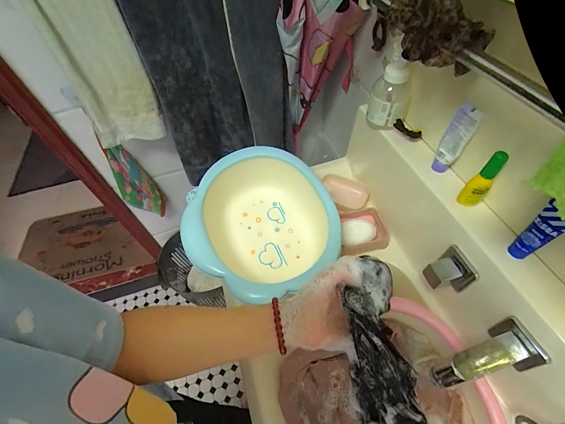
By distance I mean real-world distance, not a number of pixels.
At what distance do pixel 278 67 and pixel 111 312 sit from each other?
657 millimetres

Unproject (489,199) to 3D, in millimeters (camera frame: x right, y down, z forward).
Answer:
(319, -20, 450)

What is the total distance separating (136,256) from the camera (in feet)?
5.108

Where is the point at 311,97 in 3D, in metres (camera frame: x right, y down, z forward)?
(0.082, -0.325, 0.827)

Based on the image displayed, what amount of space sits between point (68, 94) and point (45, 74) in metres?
0.060

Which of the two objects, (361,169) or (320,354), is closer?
(320,354)

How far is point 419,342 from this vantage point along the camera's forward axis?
53.2 centimetres

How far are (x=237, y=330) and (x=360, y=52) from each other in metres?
0.668

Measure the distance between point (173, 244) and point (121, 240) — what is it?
0.479 m

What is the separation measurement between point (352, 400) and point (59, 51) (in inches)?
33.79

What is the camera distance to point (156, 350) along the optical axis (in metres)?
0.312

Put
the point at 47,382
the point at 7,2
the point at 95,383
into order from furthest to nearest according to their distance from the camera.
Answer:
the point at 7,2 > the point at 95,383 > the point at 47,382

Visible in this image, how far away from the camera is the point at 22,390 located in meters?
0.183

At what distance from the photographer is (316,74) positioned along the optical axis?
0.739m

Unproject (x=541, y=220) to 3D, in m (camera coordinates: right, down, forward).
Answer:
(0.312, 0.011, 0.351)

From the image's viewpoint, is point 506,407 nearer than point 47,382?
No

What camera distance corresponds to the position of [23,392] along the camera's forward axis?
7.20 inches

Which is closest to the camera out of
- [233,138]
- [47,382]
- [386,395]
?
[47,382]

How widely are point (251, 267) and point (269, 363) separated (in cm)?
18.2

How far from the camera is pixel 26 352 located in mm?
197

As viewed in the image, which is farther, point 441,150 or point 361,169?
point 361,169

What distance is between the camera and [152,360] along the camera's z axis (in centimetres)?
30.8

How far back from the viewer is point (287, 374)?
472mm
